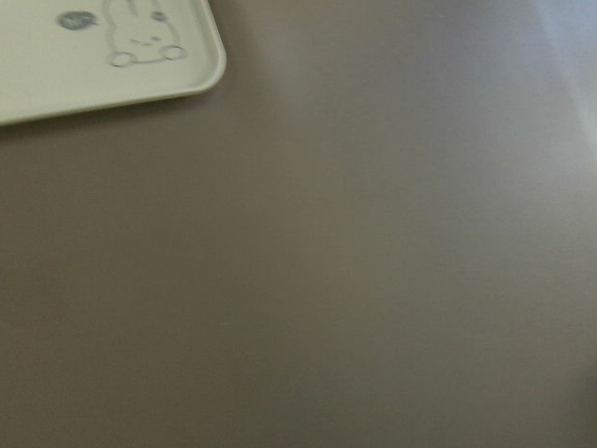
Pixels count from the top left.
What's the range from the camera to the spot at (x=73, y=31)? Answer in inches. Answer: Roughly 13.8 in from the viewpoint.
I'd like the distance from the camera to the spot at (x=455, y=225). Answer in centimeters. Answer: Its depth is about 40.9 cm.
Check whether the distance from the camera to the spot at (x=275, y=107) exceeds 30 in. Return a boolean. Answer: False
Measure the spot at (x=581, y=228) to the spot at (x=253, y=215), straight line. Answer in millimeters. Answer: It's about 332 mm.
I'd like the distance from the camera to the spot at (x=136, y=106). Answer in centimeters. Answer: Estimated at 35.5 cm.
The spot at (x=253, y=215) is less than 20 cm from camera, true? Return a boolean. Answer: False
